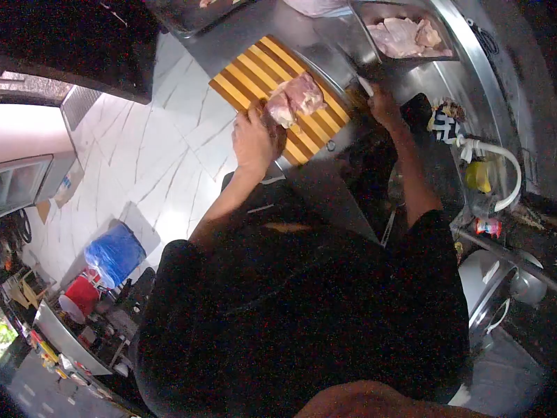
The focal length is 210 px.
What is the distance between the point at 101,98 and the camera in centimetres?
101.4

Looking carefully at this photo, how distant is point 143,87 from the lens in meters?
1.055

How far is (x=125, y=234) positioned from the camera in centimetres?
128.1

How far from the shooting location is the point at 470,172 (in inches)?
22.55

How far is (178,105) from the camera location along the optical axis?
113.7 centimetres

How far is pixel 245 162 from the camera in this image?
0.369 m

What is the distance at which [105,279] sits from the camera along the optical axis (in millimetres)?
983

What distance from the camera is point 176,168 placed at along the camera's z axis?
1.258 metres

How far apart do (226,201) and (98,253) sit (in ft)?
4.119

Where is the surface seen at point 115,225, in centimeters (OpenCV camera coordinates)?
(-122.7, 13.1, 126.6)

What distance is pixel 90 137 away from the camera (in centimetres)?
113.8

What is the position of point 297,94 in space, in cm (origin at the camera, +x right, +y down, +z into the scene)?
(4.2, -25.0, 41.9)

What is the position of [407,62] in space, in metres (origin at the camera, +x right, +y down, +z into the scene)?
(0.408, -0.454, 0.461)
